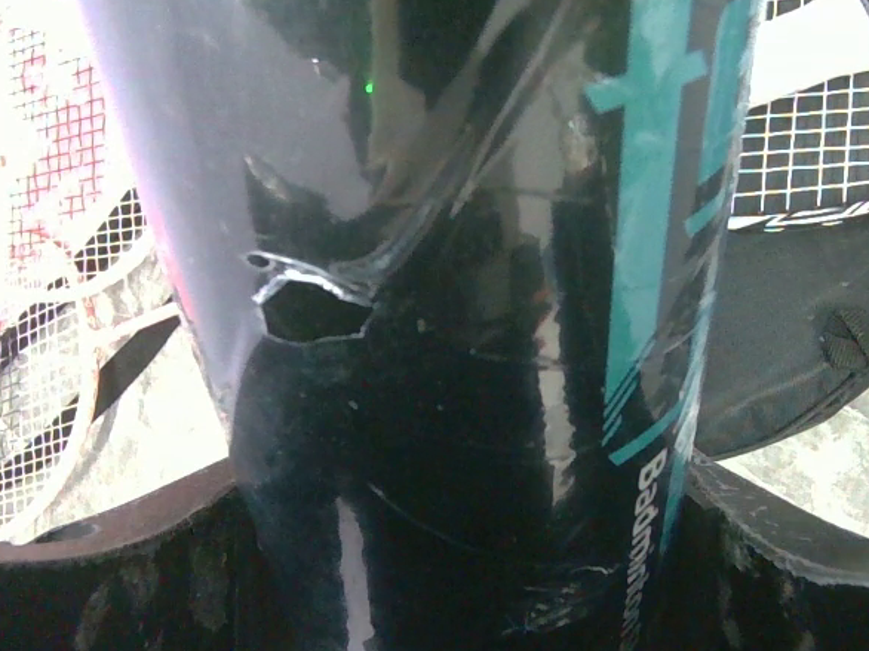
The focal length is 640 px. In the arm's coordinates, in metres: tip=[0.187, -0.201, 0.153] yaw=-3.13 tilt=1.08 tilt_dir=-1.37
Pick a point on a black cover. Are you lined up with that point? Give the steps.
Black cover: at (835, 294)
Spot straight below the gripper: (486, 418)
Error right in the image ≈ 0.091 m
Error up in the image ≈ 0.050 m
Image right, in the arm's axes = (cos(yaw), sin(yaw)) = (cos(-3.13), sin(-3.13)) = (-1.000, -0.012)
Image up, in the arm's axes = (-sin(yaw), cos(yaw)) = (0.012, -1.000)
Move = error right × image right + error up × image up = 0.091 × (-1.000, -0.012) + 0.050 × (0.012, -1.000) = (-0.090, -0.051) m
Goal = tip + move = (0.187, -0.201) + (-0.090, -0.051) = (0.097, -0.252) m
Distance to move = √((-0.090)² + (-0.051)²) = 0.103 m
Lined up (within 0.02 m)? 0.103 ≥ 0.02, so no
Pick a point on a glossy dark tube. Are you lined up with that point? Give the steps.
Glossy dark tube: at (433, 154)
Spot straight below the gripper: (486, 418)
Error right in the image ≈ 0.035 m (measured parallel to the ground, though from here the point appears left of the landing spot)
Error up in the image ≈ 0.017 m
Image right, in the arm's axes = (cos(yaw), sin(yaw)) = (cos(-3.13), sin(-3.13)) = (-1.000, -0.012)
Image up, in the arm's axes = (-sin(yaw), cos(yaw)) = (0.012, -1.000)
Move = error right × image right + error up × image up = 0.035 × (-1.000, -0.012) + 0.017 × (0.012, -1.000) = (-0.035, -0.017) m
Goal = tip + move = (0.187, -0.201) + (-0.035, -0.017) = (0.152, -0.218) m
Distance to move = √((-0.035)² + (-0.017)²) = 0.039 m
Lined up (within 0.02 m)? 0.039 ≥ 0.02, so no
